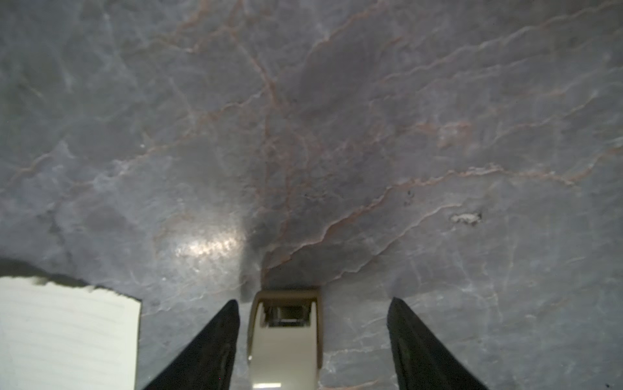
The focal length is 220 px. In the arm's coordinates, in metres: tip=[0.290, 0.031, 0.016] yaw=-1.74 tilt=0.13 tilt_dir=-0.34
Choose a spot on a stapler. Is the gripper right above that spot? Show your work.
Stapler: at (284, 337)
Where the gripper would land: (314, 314)
Gap right in the picture ≈ -0.011 m
Gap up in the picture ≈ 0.009 m, after correcting for the viewing angle (in raw pixels, the point is below the landing spot)
Picture right, in the arm's axes = (cos(yaw), sin(yaw)) = (cos(-1.74), sin(-1.74)) = (-0.168, -0.986)
Picture up, in the arm's axes = (-sin(yaw), cos(yaw)) = (0.986, -0.168)
Move = gap right * picture right + gap up * picture up = -0.011 * (-0.168, -0.986) + 0.009 * (0.986, -0.168) = (0.011, 0.009) m
Target = tip + move = (0.290, 0.031) + (0.011, 0.009) = (0.301, 0.040) m
Length of the move = sqrt(0.011^2 + 0.009^2) = 0.014 m
Lined up (within 0.02 m)? 0.014 < 0.02, so yes
